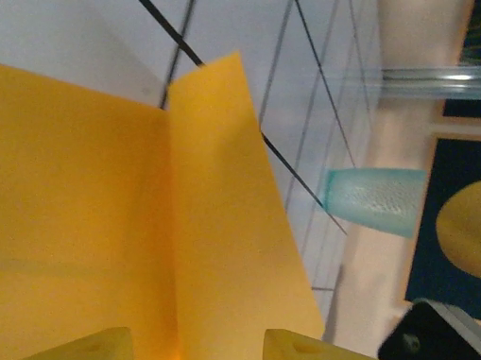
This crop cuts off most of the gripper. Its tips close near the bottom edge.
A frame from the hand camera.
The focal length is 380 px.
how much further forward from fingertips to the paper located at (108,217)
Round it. 5 centimeters
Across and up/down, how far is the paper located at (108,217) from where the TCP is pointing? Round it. 3 centimeters to the left, 1 centimeter up
